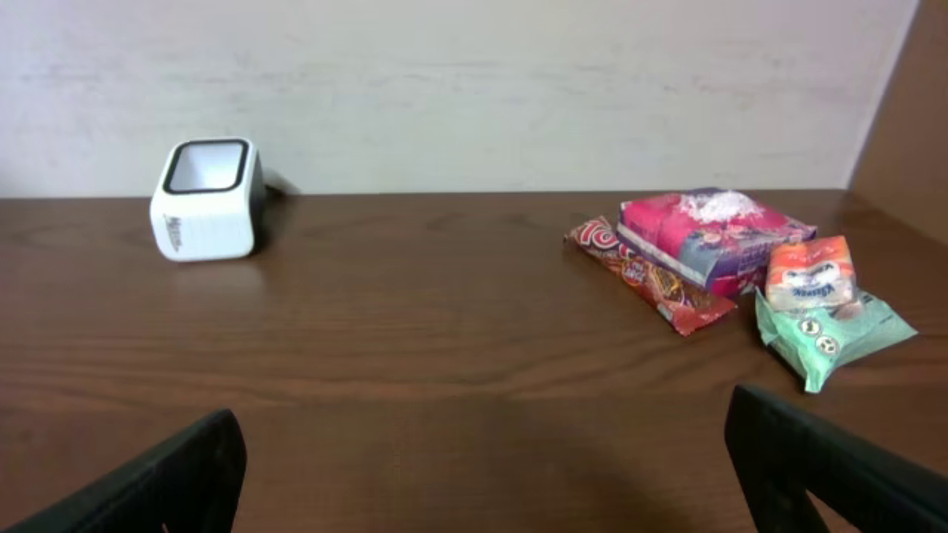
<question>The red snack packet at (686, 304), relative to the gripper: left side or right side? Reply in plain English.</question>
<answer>To center on the red snack packet at (686, 304), the arm must translate right.</answer>
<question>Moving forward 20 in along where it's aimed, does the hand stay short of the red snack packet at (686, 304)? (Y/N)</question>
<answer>N</answer>
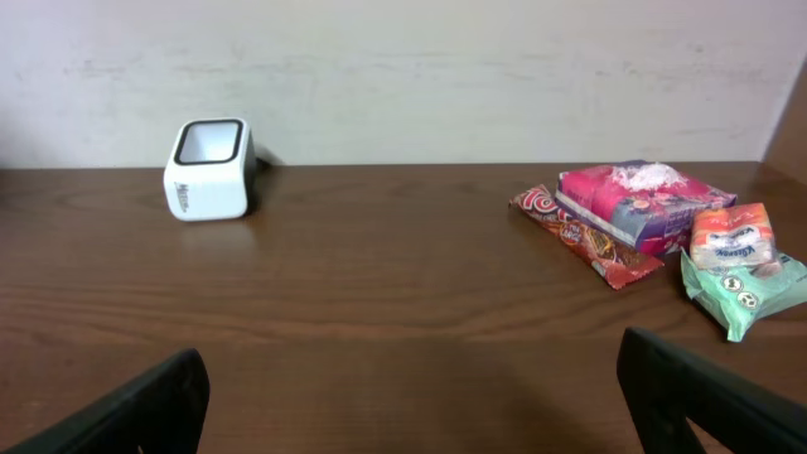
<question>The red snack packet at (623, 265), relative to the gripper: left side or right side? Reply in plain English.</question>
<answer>To center on the red snack packet, the arm must translate right.</answer>
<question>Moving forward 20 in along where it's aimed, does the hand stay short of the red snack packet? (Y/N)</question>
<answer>N</answer>
